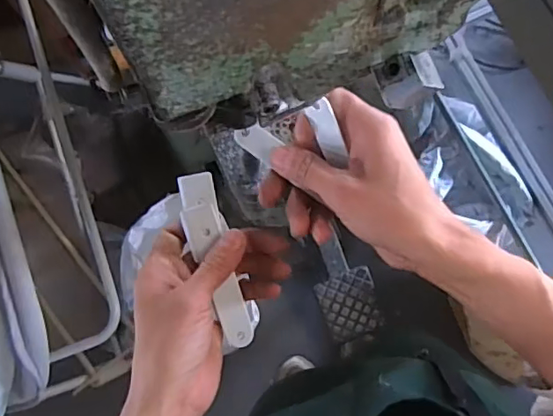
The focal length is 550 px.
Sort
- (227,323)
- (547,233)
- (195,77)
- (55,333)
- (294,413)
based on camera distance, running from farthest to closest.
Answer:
(547,233) → (55,333) → (294,413) → (227,323) → (195,77)

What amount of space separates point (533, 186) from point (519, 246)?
0.154m

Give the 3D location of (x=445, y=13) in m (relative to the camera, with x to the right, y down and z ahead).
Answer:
(0.065, -0.075, 0.213)

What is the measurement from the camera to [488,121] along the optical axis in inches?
53.73

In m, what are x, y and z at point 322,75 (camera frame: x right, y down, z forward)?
(0.022, -0.062, 0.260)

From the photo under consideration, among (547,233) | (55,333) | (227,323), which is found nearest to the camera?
(227,323)

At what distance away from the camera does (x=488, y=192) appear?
130.3cm

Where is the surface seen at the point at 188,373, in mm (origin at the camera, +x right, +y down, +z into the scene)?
(-51, 96, 324)

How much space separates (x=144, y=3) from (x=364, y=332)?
121.0cm

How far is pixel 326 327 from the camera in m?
1.267

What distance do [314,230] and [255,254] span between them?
0.161ft

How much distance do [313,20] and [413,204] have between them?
155 mm

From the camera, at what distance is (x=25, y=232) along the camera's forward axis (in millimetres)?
1282

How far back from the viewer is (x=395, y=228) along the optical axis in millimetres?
306

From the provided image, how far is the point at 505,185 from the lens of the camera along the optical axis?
133.5cm

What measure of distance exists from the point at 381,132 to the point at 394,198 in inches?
1.56

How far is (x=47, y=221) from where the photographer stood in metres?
1.309

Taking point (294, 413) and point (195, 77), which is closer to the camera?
point (195, 77)

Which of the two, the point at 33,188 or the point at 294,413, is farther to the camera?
the point at 33,188

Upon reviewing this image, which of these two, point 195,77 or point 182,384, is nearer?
point 195,77

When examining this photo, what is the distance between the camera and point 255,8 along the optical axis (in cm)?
15.4

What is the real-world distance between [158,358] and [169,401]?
25 millimetres

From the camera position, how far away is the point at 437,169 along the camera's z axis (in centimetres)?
129.0
